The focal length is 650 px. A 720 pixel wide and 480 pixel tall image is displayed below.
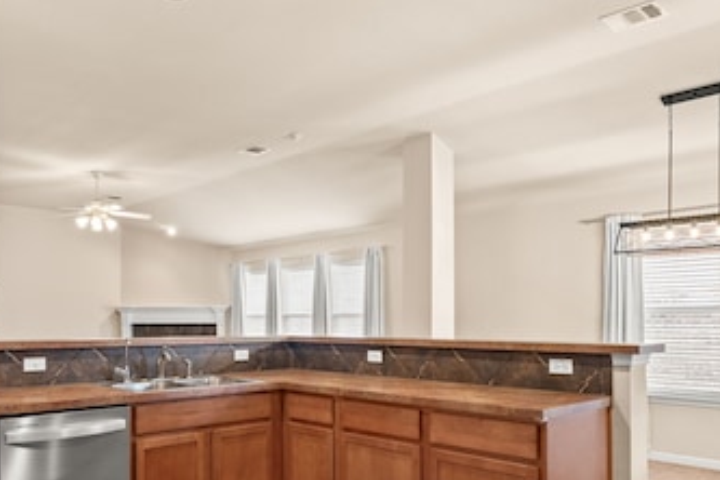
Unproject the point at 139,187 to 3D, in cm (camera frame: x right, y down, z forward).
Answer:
(-276, -65, 790)

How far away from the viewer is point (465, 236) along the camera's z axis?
25.6 feet

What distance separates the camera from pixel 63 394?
2885 millimetres

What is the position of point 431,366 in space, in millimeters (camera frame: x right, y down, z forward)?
(410, 759, 3834)

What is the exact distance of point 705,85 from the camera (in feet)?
15.3

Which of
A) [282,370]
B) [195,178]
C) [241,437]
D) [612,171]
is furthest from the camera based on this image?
[195,178]

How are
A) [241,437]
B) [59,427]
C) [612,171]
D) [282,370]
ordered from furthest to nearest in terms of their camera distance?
[612,171], [282,370], [241,437], [59,427]

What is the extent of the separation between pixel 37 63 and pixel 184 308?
6.34m

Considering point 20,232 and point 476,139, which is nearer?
point 476,139

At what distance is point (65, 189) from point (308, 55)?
490 cm

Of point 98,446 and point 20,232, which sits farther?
point 20,232

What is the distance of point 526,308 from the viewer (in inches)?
285

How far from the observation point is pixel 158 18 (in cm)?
366

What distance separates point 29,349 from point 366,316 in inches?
227

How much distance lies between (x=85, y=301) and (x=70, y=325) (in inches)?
16.4

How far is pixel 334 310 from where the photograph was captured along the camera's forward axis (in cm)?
918

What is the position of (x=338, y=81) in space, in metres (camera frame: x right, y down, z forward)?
(-0.17, -1.07, 4.62)

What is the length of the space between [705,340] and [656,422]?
89 cm

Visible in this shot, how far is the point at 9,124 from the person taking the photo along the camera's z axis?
533cm

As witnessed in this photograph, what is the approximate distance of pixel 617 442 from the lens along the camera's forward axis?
3075mm

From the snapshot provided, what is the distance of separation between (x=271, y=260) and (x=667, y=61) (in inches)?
265

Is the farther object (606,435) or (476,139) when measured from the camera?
(476,139)

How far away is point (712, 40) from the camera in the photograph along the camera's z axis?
162 inches
